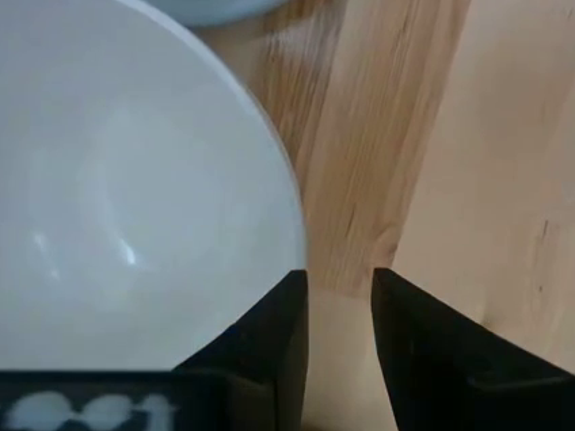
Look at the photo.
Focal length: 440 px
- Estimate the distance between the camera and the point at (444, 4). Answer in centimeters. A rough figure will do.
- 16 cm
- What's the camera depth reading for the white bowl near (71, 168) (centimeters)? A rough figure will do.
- 18 cm
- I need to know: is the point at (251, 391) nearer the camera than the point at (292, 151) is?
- Yep
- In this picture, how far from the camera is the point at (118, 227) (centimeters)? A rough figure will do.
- 19 cm
